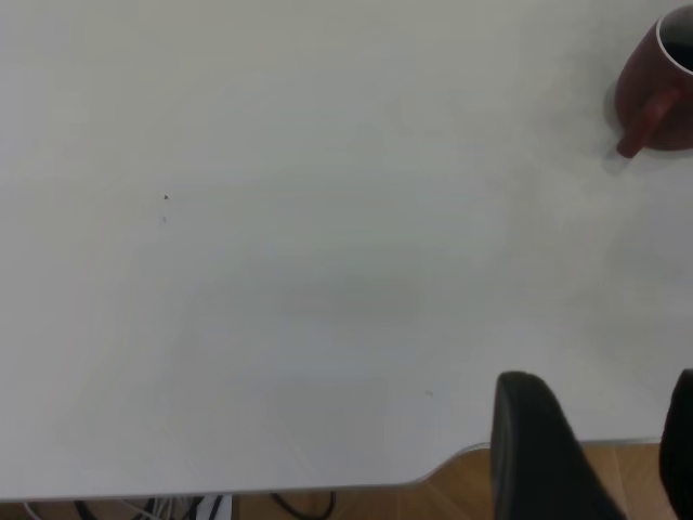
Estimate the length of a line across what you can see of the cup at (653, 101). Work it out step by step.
Real span ≈ 10.2 cm
Endpoints: (653, 26), (653, 148)
Span in pixels = 148 − 26 = 122 px
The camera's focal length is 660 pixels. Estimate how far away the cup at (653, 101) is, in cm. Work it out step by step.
Depth = focal length × real span ÷ span in pixels = 660 × 10.2 ÷ 122 = 55.2 cm
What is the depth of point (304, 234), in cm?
53.5
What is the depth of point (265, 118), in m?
0.584
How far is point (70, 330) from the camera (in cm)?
50.1
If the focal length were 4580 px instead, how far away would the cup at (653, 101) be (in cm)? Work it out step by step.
Depth = focal length × real span ÷ span in pixels = 4580 × 10.2 ÷ 122 = 382.9 cm
